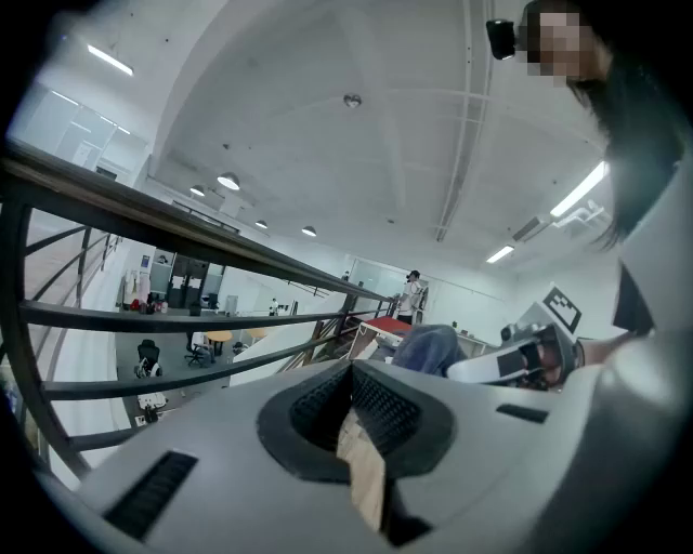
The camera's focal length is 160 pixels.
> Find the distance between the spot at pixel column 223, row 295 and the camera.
About 7571 mm.
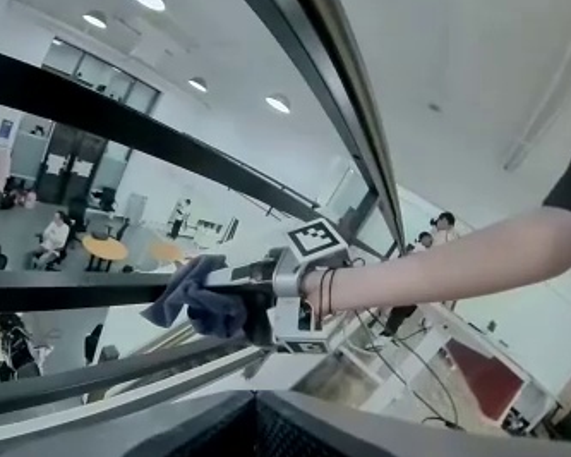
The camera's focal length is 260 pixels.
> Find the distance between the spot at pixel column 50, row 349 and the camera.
About 2746 mm.
